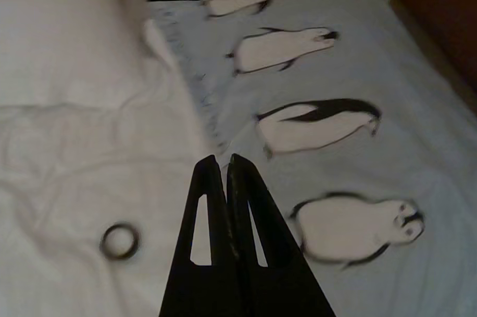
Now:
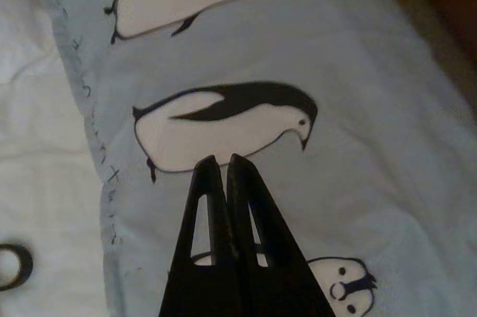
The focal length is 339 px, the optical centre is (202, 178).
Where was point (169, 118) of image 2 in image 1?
[279, 120]
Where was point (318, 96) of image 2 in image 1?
[381, 106]
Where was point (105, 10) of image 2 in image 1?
[228, 55]
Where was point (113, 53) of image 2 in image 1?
[235, 81]
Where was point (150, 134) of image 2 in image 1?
[267, 131]
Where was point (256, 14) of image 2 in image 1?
[335, 58]
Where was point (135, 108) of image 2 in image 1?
[255, 114]
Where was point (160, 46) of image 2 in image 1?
[270, 77]
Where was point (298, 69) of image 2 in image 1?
[366, 91]
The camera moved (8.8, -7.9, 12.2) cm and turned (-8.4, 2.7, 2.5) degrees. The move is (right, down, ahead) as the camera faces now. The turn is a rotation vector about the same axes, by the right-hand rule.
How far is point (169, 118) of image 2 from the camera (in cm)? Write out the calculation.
Same point in image 1: (279, 120)
Lens distortion: small
With the camera's turn undone = (279, 120) rotated by (8.4, -2.7, -2.5) degrees = (261, 65)
Disparity in x = 261 - 169 = 92 px
Pixels from centre = 261 - 202 = 59 px
Depth = (focal length * move right - pixels from centre * move ahead) / disparity = (339 * 8.8 - 59 * 12.2) / 92 = (2983.2 - 719.8) / 92 = 2263.4 / 92 = 24.6 cm
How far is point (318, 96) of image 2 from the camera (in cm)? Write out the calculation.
Same point in image 1: (381, 106)
Lens distortion: small
With the camera's turn undone = (381, 106) rotated by (8.4, -2.7, -2.5) degrees = (364, 47)
Disparity in y = 47 - 96 = -49 px
Pixels from centre = 47 - 178 = -131 px
Depth = (focal length * move down - pixels from centre * move ahead) / disparity = (339 * (-7.9) - (-131) * 12.2) / (-49) = (-2678.1 - (-1598.2)) / (-49) = -1079.9 / (-49) = 22.0 cm
